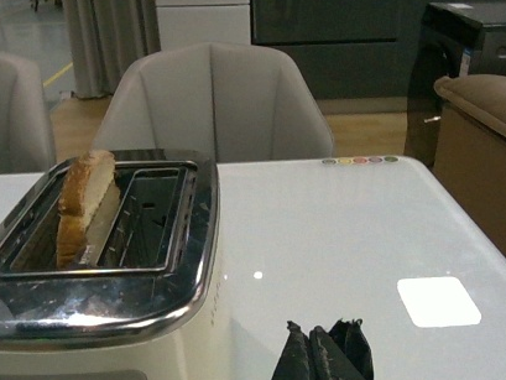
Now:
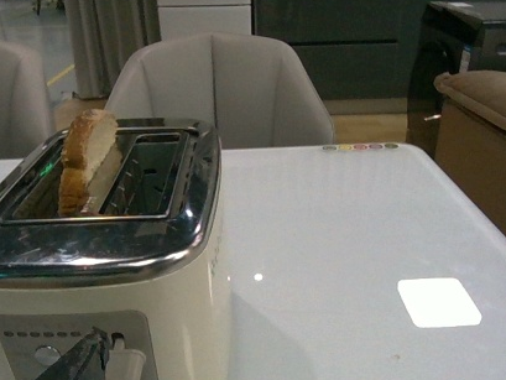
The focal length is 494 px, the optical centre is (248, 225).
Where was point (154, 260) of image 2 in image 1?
[153, 320]
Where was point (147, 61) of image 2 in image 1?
[146, 72]
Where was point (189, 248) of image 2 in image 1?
[189, 303]
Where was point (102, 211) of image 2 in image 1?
[100, 260]
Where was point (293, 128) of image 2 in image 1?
[293, 138]
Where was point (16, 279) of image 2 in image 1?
[15, 341]
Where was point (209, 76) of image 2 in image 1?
[208, 85]
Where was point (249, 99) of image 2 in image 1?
[248, 109]
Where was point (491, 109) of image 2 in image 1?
[491, 114]
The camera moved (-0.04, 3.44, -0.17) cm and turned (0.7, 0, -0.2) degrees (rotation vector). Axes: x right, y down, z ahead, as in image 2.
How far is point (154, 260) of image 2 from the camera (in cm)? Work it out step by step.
Same point in image 1: (153, 320)
Lens distortion: small
Without the rotation = (153, 320) rotated by (-0.7, 0, 0.2) degrees = (152, 326)
Disparity in y = 326 − 260 = 66 px
Pixels from centre = 326 − 225 = 101 px
Depth = (focal length × move down − pixels from centre × move ahead) / disparity = (494 × 3.44 − 101 × (-0.17)) / 66 = (1699.36 − (-17.17)) / 66 = 1716.53 / 66 = 26.0 cm
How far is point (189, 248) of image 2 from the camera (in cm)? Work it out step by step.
Same point in image 1: (189, 303)
Lens distortion: small
Without the rotation = (189, 303) rotated by (-0.7, 0, 0.2) degrees = (189, 309)
Disparity in y = 309 − 248 = 61 px
Pixels from centre = 309 − 225 = 84 px
Depth = (focal length × move down − pixels from centre × move ahead) / disparity = (494 × 3.44 − 84 × (-0.17)) / 61 = (1699.36 − (-14.28)) / 61 = 1713.64 / 61 = 28.1 cm
